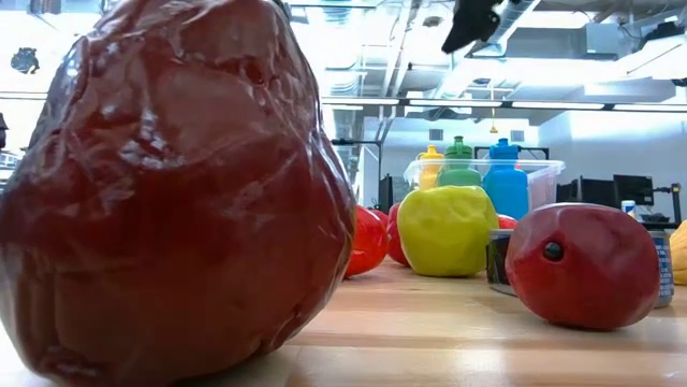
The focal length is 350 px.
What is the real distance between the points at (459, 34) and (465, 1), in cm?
6.1
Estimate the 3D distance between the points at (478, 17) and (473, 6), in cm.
7.4
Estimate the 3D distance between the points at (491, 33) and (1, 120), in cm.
60.1
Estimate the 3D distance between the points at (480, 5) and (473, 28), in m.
0.066
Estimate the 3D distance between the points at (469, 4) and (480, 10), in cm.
1.2
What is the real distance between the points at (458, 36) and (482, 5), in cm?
6.1
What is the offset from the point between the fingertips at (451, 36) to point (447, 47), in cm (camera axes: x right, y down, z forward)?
0.3, 0.2, 2.5
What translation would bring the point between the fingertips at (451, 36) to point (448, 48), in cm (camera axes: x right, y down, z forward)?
0.4, 0.4, 2.4
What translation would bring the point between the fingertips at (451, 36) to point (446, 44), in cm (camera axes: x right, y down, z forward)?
0.2, -0.1, 2.5
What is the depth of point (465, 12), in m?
0.344
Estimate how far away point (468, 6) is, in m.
0.343
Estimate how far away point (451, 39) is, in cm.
40.0
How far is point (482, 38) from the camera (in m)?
0.461
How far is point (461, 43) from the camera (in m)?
0.400
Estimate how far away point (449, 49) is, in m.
0.400
